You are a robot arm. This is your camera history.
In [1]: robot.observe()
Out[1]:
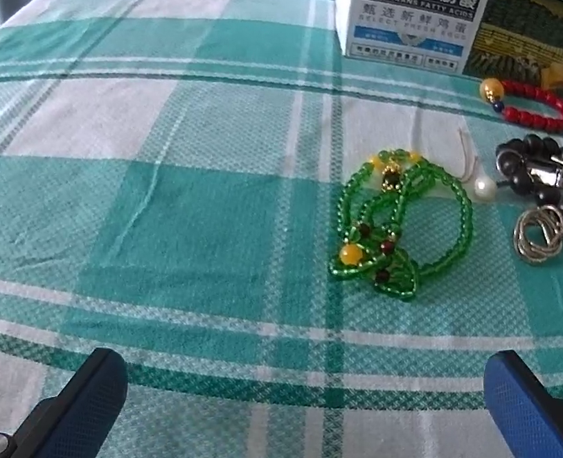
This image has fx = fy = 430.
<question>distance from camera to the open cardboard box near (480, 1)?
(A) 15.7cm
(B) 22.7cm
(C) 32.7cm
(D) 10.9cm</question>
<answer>B</answer>
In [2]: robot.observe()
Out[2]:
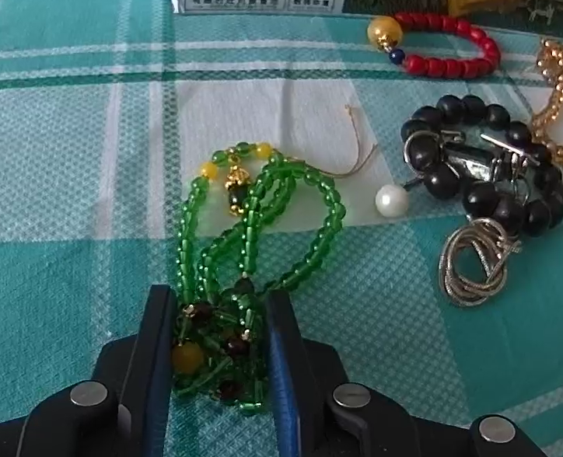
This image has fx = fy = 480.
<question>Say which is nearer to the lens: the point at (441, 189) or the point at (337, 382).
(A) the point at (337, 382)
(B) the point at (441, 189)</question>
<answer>A</answer>
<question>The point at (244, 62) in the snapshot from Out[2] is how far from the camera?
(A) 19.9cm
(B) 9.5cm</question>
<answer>A</answer>
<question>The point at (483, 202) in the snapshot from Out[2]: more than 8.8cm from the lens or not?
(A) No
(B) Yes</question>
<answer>B</answer>
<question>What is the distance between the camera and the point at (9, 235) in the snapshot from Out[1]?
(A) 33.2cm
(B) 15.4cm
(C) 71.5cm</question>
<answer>B</answer>
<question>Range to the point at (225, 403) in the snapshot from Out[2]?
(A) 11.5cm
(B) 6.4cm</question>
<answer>A</answer>
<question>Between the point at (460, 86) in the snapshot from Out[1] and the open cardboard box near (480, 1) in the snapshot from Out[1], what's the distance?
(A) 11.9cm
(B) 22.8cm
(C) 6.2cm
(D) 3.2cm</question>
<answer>C</answer>
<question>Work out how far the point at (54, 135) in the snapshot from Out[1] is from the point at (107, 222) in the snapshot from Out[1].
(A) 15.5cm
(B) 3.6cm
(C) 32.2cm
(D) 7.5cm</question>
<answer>D</answer>
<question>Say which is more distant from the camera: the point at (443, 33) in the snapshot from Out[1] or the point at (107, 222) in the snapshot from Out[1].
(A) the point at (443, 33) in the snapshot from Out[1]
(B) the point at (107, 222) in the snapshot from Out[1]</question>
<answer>A</answer>
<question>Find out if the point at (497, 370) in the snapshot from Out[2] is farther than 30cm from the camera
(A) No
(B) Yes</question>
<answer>A</answer>
